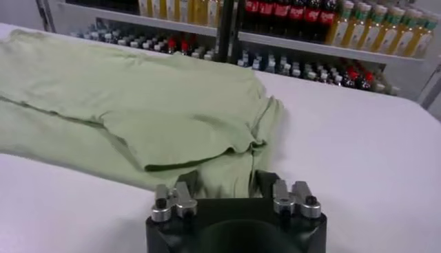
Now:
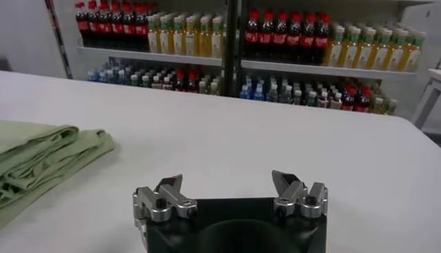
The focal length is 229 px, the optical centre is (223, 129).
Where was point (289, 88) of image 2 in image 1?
[288, 66]
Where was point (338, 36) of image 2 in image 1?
[346, 12]
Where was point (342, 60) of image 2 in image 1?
[347, 40]
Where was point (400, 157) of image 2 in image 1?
[408, 142]
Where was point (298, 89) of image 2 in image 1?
[296, 68]
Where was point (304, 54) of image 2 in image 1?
[307, 30]
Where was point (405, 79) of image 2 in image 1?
[411, 65]
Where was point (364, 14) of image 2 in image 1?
out of view
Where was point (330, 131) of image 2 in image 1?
[329, 108]
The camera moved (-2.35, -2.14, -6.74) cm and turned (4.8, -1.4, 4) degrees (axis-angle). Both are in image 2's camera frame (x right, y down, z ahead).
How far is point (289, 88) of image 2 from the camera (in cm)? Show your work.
Match in image 1: (288, 66)
Lens distortion: small
Corrected for the turn = (288, 66) rotated by (-4.8, 1.4, -4) degrees = (289, 81)
Parallax in y = 81 - 88 = -7 px, too small to triangulate
Depth ≈ 128.5 cm
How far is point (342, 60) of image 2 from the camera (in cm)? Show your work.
Match in image 1: (347, 40)
Lens distortion: small
Corrected for the turn = (347, 40) rotated by (-4.8, 1.4, -4) degrees = (345, 52)
Parallax in y = 52 - 60 = -8 px, too small to triangulate
Depth ≈ 118.4 cm
